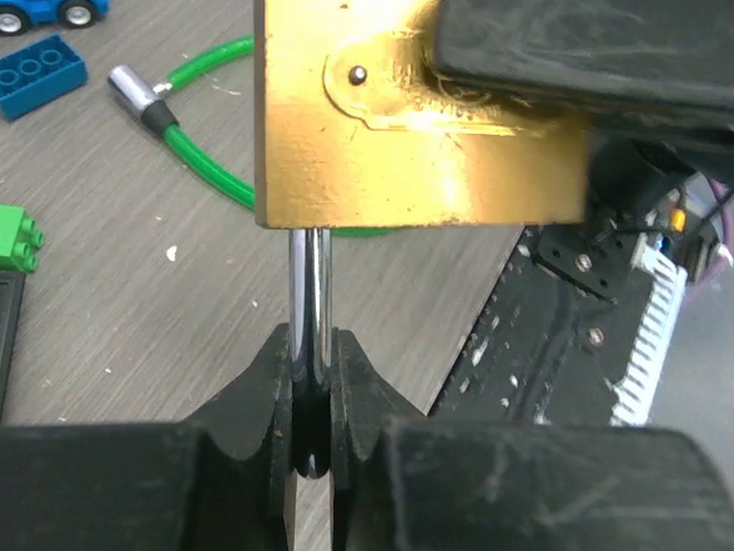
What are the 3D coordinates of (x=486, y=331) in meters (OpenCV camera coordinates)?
(0.080, 0.038, 0.374)

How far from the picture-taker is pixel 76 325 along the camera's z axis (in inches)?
11.97

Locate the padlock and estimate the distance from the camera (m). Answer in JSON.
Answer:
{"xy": [353, 160], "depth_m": 0.087}

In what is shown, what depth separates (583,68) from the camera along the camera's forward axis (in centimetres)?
7.9

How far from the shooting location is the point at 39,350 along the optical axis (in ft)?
0.961

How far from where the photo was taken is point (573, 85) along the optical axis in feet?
0.261

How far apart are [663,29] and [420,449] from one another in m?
0.074

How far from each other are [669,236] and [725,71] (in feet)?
1.377

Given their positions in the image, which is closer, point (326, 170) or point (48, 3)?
point (326, 170)

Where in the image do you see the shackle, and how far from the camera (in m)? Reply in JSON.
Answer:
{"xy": [311, 284], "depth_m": 0.104}

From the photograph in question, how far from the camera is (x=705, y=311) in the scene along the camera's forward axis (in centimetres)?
42.9

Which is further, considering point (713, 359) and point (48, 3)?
point (713, 359)

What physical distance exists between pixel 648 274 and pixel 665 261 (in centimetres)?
2.4

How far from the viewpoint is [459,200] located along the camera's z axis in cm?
9.5

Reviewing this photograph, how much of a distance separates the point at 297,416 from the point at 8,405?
253 mm

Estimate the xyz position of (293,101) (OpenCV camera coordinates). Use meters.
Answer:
(-0.012, -0.027, 0.083)

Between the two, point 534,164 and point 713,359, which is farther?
point 713,359

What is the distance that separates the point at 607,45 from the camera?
0.079 meters

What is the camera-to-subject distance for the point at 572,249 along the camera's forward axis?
1.355ft
